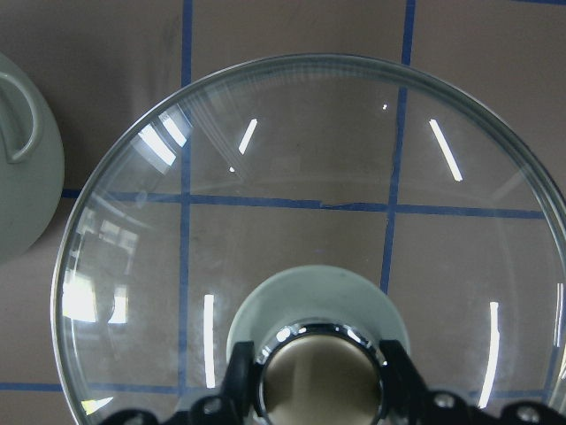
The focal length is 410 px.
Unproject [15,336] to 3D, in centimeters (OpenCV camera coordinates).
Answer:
(-32.0, 14.8, 47.6)

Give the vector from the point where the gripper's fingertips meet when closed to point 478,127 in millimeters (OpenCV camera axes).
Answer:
(75, -98, 26)

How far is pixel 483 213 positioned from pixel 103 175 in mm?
406

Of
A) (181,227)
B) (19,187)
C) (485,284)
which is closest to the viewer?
(19,187)

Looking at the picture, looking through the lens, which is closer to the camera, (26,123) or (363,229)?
(26,123)

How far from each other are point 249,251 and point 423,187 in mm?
201

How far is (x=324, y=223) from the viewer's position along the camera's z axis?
46.2cm

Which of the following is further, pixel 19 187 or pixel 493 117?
pixel 19 187

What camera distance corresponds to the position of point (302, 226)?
0.456 m

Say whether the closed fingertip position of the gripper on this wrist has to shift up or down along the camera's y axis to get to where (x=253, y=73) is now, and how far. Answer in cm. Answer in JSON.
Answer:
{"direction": "up", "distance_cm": 12.3}

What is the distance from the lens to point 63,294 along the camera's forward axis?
0.193 metres

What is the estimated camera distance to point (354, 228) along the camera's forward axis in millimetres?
467

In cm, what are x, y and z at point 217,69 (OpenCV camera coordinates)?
(-7.6, -15.0, 43.6)

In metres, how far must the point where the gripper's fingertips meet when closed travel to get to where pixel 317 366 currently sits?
0.031

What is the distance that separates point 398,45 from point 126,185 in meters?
0.351

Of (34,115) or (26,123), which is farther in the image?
(26,123)

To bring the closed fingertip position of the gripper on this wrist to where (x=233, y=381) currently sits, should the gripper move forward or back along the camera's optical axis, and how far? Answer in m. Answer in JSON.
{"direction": "back", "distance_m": 0.034}

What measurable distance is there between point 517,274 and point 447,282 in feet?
0.242

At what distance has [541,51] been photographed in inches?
17.71

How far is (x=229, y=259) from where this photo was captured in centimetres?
43.5

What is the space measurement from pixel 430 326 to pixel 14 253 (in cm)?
44.4

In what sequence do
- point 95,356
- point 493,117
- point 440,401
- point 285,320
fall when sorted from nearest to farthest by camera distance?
1. point 440,401
2. point 285,320
3. point 493,117
4. point 95,356

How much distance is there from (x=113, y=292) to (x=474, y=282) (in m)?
0.381

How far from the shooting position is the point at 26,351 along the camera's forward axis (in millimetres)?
480

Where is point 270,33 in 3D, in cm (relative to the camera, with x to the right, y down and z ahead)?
(-1.9, -18.7, 43.2)

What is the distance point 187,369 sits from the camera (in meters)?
0.428

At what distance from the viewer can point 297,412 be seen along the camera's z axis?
0.422 feet
